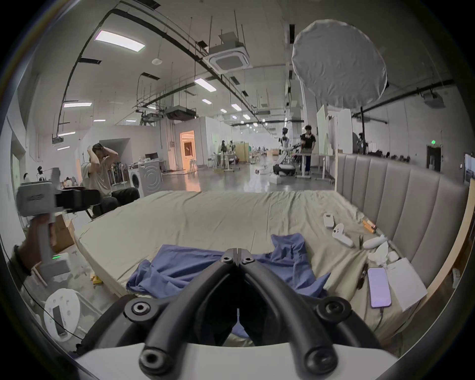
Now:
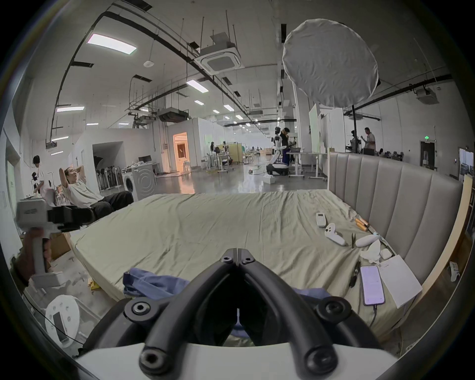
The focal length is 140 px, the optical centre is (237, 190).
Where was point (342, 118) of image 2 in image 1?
[349, 120]
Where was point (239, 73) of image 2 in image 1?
[247, 72]
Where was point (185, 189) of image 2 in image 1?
[191, 187]
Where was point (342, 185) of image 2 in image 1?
[350, 187]
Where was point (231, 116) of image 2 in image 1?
[239, 116]
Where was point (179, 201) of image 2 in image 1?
[185, 199]
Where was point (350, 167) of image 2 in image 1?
[358, 169]
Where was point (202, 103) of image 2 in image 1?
[209, 101]
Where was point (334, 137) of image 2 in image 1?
[341, 139]
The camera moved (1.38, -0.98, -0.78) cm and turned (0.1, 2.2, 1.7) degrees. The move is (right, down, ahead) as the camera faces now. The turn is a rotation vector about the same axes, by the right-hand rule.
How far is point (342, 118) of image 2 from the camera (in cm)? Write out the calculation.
Same point in image 1: (349, 120)
Lens distortion: too large to triangulate
Depth ≈ 193.7 cm
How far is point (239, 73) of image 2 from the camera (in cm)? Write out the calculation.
Same point in image 1: (247, 72)
Lens distortion: too large to triangulate
Depth ≈ 495.2 cm
